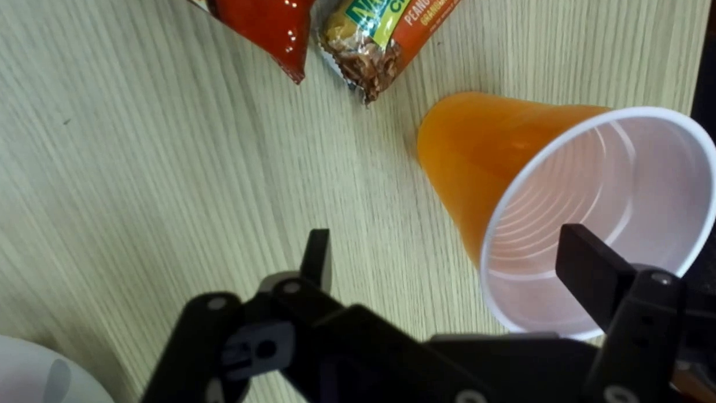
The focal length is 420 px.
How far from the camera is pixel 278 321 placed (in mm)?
105

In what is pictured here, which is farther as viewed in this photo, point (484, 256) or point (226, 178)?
point (226, 178)

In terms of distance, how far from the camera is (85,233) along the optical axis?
9.08 inches

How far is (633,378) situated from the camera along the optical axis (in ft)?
0.238

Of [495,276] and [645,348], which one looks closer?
[645,348]

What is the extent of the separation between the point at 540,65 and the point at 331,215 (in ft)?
0.496

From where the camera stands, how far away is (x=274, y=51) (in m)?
0.173

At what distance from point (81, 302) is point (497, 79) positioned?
27.2 cm

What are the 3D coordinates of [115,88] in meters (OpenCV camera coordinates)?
(-0.116, -0.054, 0.204)

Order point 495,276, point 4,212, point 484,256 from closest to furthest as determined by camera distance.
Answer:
point 484,256
point 495,276
point 4,212

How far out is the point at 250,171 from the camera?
0.235 metres

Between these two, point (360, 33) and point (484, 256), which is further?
point (360, 33)

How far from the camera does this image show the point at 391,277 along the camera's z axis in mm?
286

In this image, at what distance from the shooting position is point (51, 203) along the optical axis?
0.221 metres

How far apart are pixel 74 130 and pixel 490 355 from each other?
215 mm

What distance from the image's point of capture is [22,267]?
0.231m

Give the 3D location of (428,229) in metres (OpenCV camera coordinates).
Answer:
(0.046, 0.018, 0.276)

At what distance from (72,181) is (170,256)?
6.3 centimetres

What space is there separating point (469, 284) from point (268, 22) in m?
0.221

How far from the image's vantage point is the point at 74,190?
22.0cm

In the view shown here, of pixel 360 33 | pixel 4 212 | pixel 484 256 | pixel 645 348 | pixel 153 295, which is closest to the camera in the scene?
pixel 645 348

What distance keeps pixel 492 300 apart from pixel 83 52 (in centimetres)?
20.7

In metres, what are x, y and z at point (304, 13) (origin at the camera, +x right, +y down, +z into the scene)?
(-0.021, -0.076, 0.169)
